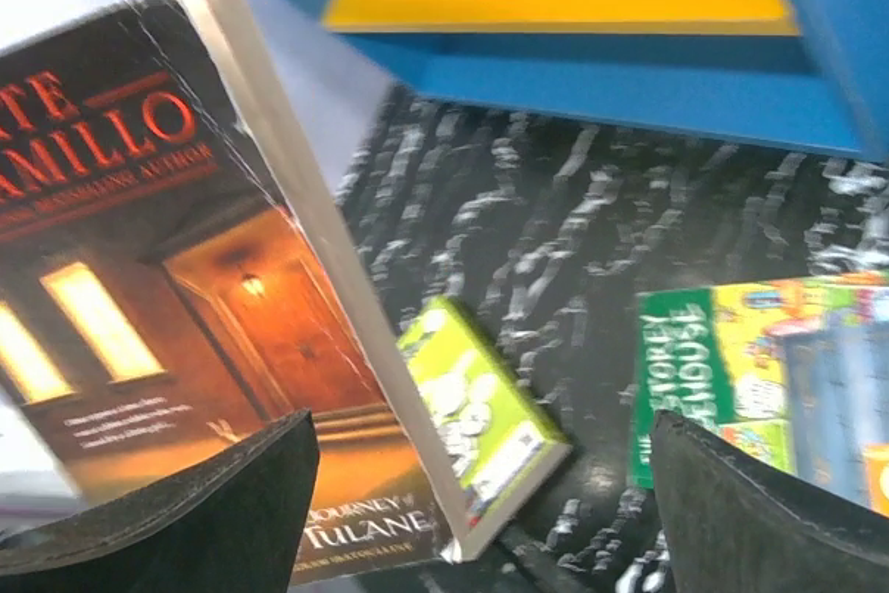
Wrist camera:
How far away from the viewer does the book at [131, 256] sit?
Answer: Estimated at 7.0 inches.
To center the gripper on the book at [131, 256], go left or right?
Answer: For the book at [131, 256], it's left.
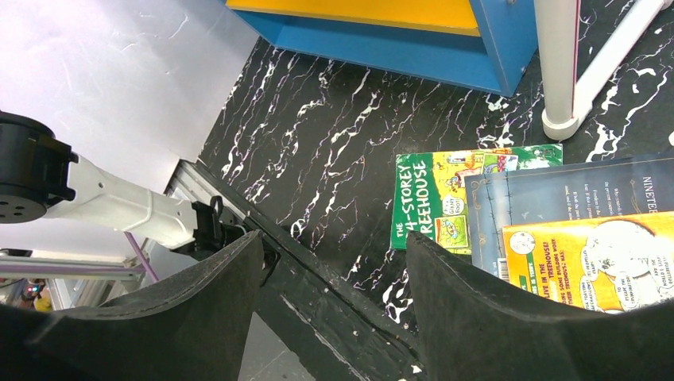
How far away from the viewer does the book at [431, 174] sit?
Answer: Estimated at 17.9 inches.
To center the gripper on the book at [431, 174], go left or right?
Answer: For the book at [431, 174], it's right.
